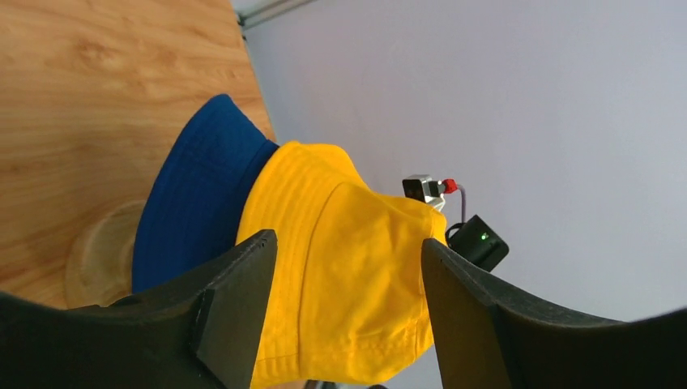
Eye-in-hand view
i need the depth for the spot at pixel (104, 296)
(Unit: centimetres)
The depth is 30.0 cm.
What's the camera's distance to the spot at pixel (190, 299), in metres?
That's 0.075 m.
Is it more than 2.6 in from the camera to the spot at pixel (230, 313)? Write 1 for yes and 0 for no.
1
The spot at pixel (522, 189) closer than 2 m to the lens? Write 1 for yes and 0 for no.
1
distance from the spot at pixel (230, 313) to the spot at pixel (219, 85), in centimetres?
That's roughly 56.2 cm.
